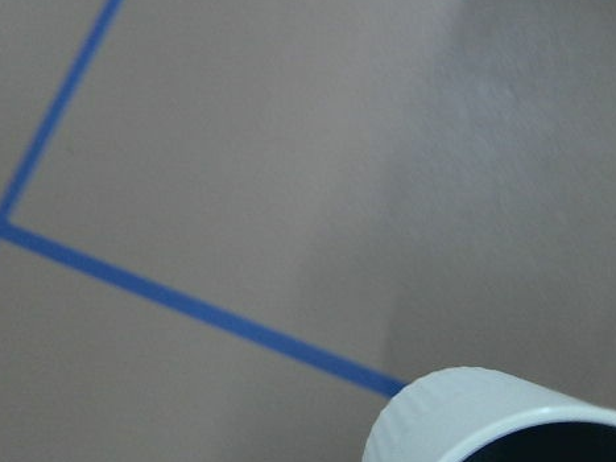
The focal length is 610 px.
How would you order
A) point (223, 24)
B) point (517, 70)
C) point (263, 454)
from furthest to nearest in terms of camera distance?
point (223, 24)
point (517, 70)
point (263, 454)

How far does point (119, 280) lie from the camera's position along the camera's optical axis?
13.36 inches

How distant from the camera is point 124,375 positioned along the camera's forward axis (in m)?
0.33

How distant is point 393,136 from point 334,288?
9.3 centimetres

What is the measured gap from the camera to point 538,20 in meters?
0.35

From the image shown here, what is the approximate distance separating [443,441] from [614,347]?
17.2cm

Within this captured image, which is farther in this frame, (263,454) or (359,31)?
(359,31)

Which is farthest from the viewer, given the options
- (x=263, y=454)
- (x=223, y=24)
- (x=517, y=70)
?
(x=223, y=24)

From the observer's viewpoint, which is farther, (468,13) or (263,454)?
(468,13)

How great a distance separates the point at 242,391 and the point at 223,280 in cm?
5.9

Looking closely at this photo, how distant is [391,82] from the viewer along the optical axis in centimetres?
35.2

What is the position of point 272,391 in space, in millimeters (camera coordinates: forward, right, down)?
(317, -18, 82)

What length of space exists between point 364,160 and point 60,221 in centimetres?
17.7

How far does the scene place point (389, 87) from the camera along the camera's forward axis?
0.35 m

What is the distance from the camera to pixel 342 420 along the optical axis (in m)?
0.31

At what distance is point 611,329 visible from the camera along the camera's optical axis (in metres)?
0.31

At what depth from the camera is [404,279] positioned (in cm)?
32.4

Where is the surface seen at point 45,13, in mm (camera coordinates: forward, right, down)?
(388, -166, -138)

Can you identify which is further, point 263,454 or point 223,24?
point 223,24

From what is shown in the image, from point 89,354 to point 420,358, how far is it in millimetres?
175

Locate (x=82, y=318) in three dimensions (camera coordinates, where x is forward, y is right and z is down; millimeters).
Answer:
(337, -122, 47)

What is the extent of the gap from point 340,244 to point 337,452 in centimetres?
10.6

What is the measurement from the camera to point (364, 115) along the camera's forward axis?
349 mm
